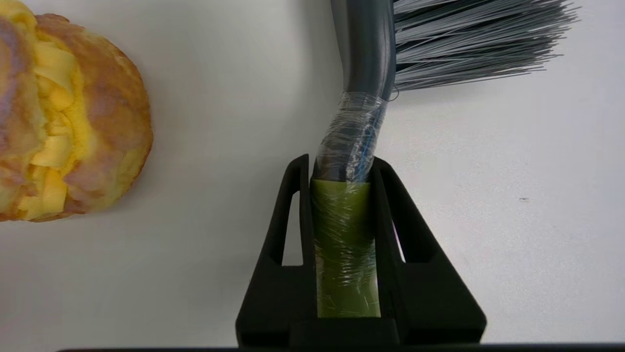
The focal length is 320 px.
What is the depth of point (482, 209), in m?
0.15
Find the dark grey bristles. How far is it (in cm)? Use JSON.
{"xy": [468, 41], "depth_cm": 11.6}
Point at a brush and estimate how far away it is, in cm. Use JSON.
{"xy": [345, 244], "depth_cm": 10.3}
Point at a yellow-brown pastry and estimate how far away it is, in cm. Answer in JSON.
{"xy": [63, 118], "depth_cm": 10.5}
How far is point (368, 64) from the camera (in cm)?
10.4
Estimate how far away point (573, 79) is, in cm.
15.2
